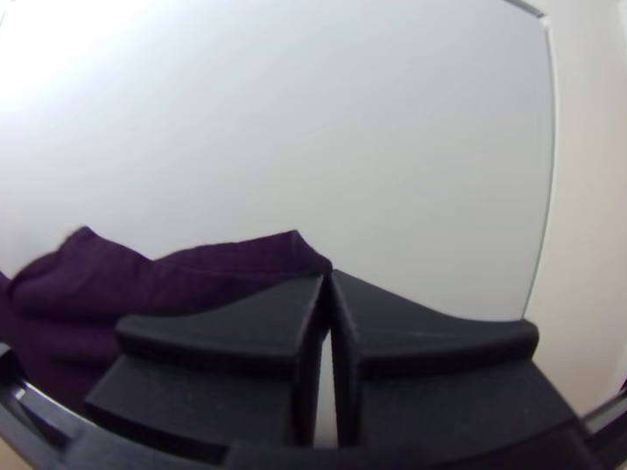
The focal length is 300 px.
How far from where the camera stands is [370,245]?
57.9 cm

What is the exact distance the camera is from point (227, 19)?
0.47m

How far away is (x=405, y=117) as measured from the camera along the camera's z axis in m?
0.53

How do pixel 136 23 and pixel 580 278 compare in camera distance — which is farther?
pixel 580 278

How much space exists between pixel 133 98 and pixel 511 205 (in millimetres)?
866

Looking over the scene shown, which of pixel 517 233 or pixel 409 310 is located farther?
pixel 517 233

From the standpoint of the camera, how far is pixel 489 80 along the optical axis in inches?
20.28

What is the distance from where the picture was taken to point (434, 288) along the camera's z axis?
23.94 inches

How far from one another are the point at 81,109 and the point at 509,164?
0.99 m

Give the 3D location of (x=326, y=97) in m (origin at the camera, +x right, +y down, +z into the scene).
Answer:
(0.022, -0.254, 0.516)

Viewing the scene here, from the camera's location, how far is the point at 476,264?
1.978ft

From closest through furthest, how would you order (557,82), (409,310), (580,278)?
1. (409,310)
2. (557,82)
3. (580,278)

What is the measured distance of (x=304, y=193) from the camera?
551 mm

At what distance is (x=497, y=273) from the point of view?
61.3cm

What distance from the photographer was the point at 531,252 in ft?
2.00

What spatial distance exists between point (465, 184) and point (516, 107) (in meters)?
0.24

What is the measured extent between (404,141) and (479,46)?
0.31 m

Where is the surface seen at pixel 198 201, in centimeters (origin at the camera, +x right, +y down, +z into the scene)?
(-22.1, -6.0, 54.5)

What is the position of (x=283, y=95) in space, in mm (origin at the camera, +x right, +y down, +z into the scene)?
(-58, -257, 511)

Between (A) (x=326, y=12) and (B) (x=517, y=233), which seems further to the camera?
(B) (x=517, y=233)

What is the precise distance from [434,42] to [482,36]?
139 mm

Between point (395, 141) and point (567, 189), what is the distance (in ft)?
1.72

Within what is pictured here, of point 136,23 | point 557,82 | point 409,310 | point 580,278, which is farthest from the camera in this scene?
point 580,278
